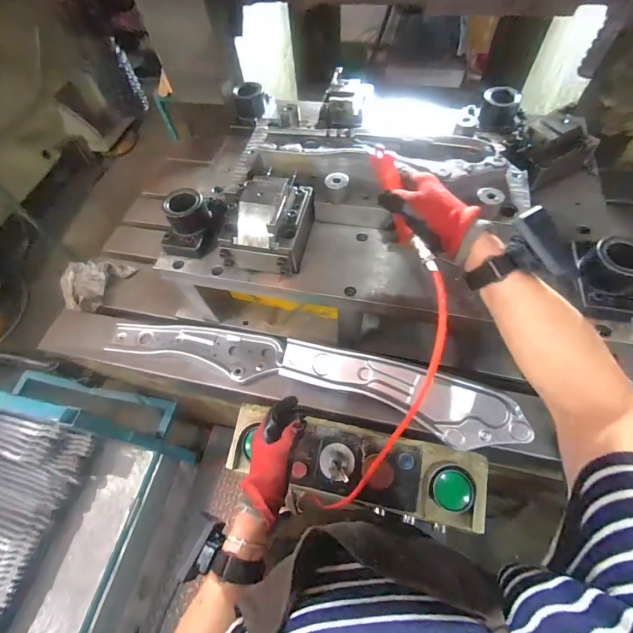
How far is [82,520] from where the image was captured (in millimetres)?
996

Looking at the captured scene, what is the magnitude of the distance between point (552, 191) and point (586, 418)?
1.855ft

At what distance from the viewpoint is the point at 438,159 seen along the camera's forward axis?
1.972ft

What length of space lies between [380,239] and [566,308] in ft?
1.079

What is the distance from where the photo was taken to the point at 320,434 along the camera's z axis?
67.4 centimetres

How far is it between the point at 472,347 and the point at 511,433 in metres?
0.160

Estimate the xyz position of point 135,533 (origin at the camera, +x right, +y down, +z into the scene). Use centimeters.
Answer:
(-54.6, 65.5, 99.5)

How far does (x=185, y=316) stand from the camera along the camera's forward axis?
2.608ft

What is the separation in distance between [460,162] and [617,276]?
296 mm

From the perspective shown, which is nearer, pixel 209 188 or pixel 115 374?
pixel 209 188

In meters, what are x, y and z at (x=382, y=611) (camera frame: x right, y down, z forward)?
(0.051, 0.228, 0.254)

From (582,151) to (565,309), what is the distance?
496 mm

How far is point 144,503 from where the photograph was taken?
3.335 feet

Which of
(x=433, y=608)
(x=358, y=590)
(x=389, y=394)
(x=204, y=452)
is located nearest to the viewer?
(x=433, y=608)

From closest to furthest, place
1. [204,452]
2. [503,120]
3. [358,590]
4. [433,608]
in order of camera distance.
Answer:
[433,608]
[358,590]
[503,120]
[204,452]

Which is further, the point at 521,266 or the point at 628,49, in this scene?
the point at 628,49

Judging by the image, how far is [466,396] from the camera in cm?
56.3

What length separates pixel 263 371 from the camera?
0.709 metres

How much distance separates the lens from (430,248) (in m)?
0.401

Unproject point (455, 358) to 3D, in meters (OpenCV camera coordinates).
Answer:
(0.275, 0.083, 0.651)

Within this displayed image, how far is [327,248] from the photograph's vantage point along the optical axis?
2.065 feet

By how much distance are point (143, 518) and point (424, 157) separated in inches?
49.21

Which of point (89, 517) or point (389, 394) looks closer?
point (389, 394)
